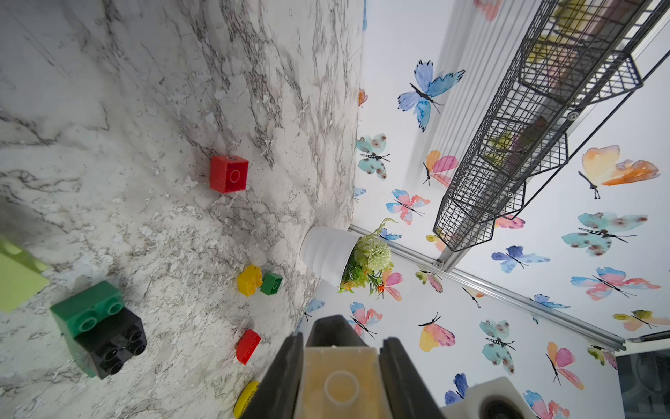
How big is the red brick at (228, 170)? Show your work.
True size ~ 3.6 cm
Edges: (227, 193), (230, 156)
Apparent size = sqrt((230 - 227)**2 + (193 - 156)**2) = 37 px
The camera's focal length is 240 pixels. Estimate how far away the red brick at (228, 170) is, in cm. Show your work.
Depth = focal length * true size / apparent size = 240 * 3.6 / 37 = 23.4 cm
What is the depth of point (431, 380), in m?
0.703
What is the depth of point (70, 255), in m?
0.163
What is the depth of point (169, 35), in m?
0.171
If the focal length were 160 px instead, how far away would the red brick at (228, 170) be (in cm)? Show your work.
Depth = focal length * true size / apparent size = 160 * 3.6 / 37 = 15.6 cm
